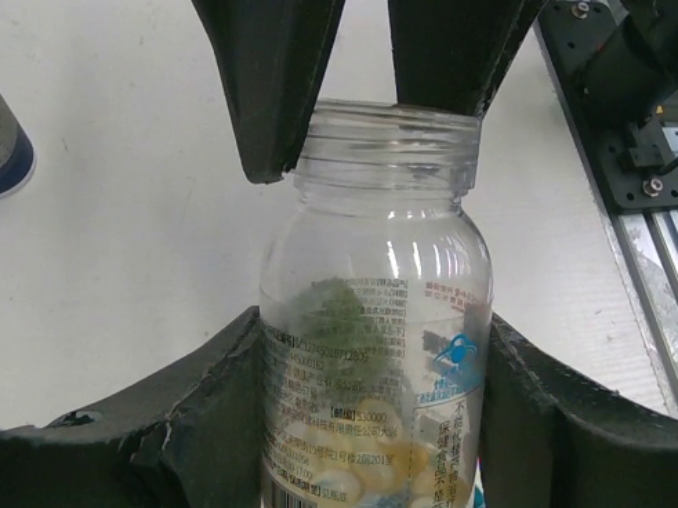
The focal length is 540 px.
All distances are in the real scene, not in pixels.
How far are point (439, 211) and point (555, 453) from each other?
0.153 feet

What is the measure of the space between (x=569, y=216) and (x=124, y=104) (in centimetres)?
30.2

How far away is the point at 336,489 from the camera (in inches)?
4.07

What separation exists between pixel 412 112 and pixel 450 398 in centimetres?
5.4

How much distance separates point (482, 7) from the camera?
0.360ft

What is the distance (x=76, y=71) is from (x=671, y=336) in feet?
1.390

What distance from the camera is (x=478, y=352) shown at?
10.6 centimetres

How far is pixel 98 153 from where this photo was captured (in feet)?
1.081

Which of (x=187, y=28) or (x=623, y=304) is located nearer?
(x=623, y=304)

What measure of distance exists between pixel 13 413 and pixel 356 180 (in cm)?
25.3

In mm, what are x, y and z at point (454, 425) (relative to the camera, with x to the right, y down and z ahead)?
(23, 33, 104)

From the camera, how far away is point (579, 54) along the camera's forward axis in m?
0.418

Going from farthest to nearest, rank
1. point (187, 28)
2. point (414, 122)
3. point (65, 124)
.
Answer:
1. point (187, 28)
2. point (65, 124)
3. point (414, 122)

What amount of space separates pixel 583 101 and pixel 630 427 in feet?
1.272

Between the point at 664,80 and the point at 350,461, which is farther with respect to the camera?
the point at 664,80

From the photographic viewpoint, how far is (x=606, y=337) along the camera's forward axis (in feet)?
1.100

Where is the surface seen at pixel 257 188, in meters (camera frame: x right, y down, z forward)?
(-0.049, -0.040, 0.337)

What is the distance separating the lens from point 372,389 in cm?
9.9

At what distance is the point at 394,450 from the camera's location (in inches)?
3.97

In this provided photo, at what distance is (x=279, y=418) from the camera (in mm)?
109

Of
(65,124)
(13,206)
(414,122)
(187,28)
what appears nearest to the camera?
(414,122)

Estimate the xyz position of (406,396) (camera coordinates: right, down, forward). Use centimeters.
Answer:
(1.3, 2.6, 9.9)

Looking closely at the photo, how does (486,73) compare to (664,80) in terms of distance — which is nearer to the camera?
(486,73)
